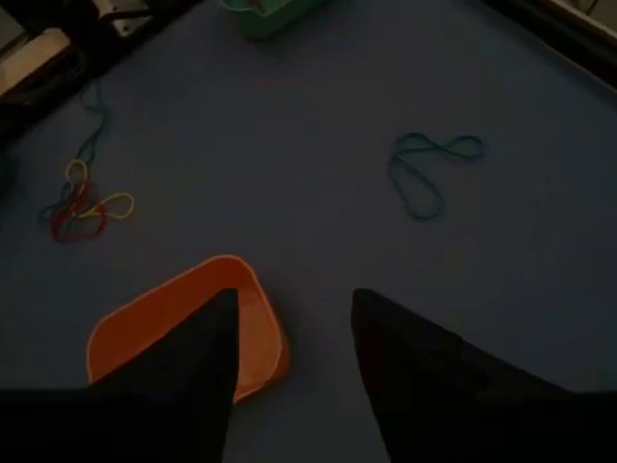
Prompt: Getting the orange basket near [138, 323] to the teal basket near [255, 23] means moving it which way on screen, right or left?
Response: right

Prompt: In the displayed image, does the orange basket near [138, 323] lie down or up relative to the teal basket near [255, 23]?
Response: down

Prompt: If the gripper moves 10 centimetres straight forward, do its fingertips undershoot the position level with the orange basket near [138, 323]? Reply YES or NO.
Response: YES

